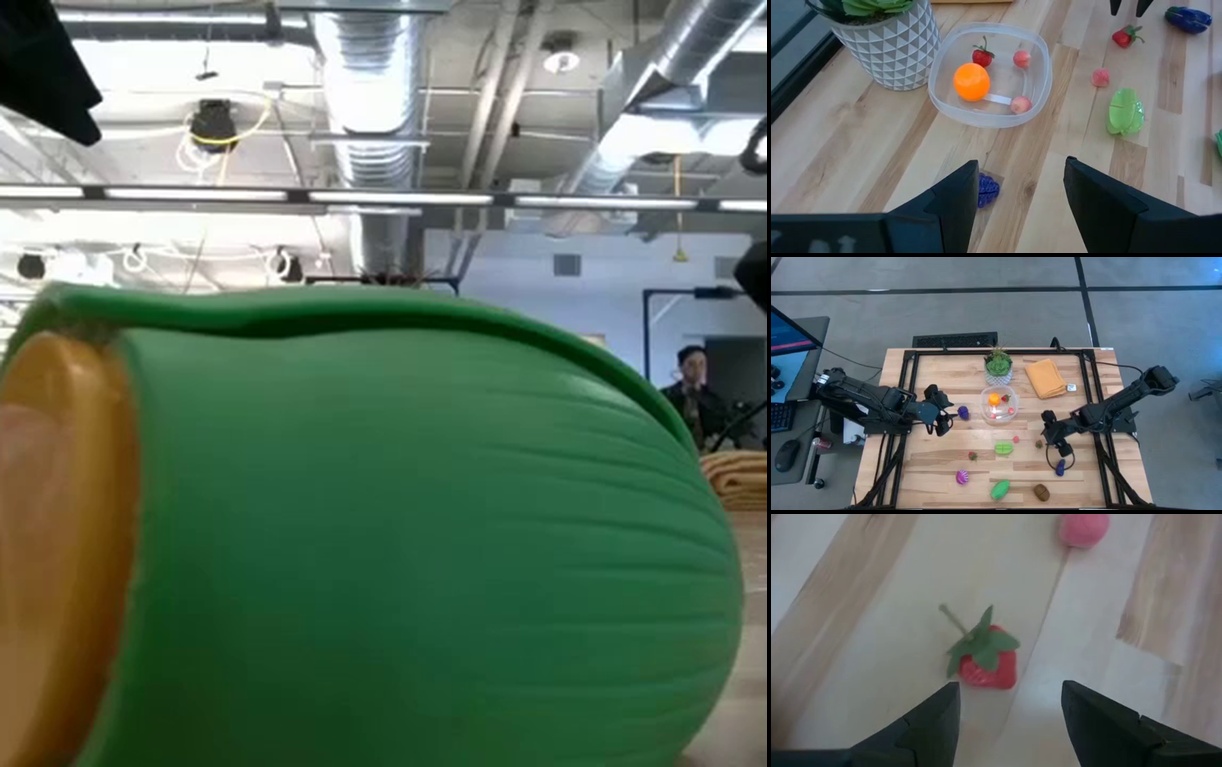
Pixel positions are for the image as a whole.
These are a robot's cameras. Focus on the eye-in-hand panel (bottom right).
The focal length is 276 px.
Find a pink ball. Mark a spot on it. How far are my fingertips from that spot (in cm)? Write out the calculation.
Where the fingertips would meet: at (1012, 691), depth ≈ 10.9 cm
Pink ball: at (1084, 522), depth ≈ 15.7 cm
Ahead = object depth − fingertip depth = 15.7 − 10.9 = 4.8 cm
Right of the fingertips ≈ 4.6 cm
Down from the fingertips ≈ -8.8 cm
Distance = √(ahead² + right² + down²) = √(4.8² + 4.6² + (-8.8)²) = 11.0 cm
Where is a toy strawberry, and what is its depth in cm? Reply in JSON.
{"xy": [985, 660], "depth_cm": 12.4}
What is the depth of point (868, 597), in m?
0.16
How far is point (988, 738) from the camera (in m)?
0.15
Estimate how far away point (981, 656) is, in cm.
12.4
